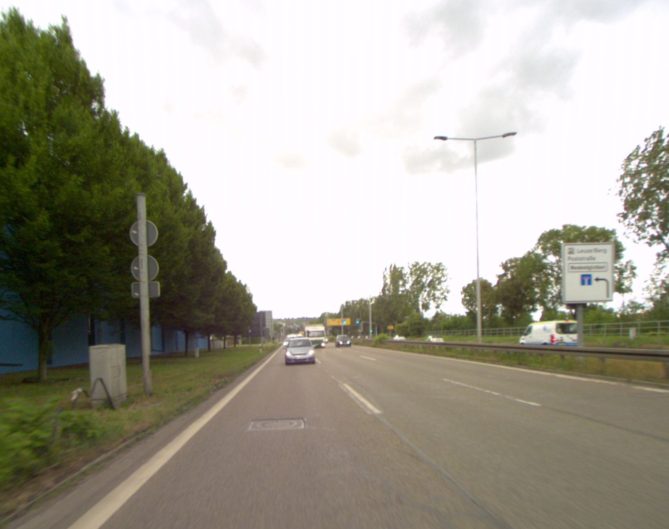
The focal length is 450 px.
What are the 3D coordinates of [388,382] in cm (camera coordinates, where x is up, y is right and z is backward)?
(-419, 185, -1573)

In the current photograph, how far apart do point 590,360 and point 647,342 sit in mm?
25651

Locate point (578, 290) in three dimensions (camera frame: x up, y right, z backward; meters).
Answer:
(-1.00, 8.00, -16.11)

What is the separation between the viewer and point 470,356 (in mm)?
23975

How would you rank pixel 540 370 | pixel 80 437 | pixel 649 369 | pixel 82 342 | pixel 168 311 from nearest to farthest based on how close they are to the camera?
pixel 80 437 < pixel 649 369 < pixel 540 370 < pixel 168 311 < pixel 82 342

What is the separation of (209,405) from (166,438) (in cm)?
405

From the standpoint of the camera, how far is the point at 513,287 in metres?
65.4

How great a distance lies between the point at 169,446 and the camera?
682 centimetres

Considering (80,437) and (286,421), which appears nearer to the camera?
(80,437)

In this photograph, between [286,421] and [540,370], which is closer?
[286,421]

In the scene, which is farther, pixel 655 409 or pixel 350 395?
pixel 350 395

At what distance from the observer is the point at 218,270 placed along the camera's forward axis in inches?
1243

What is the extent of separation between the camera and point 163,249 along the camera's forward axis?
17.6 meters

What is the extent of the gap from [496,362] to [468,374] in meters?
3.83

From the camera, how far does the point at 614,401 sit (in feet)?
34.3

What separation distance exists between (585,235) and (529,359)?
141 feet

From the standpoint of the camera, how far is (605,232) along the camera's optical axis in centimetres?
5346

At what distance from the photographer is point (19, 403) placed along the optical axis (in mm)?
11074

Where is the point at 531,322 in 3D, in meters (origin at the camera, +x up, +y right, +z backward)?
(-10.08, 32.03, -78.10)

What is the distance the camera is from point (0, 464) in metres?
3.98

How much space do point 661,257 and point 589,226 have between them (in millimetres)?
17329

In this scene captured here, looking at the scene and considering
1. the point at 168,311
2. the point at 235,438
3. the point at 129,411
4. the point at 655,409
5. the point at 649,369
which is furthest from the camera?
the point at 168,311

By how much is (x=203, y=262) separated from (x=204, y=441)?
21577 mm
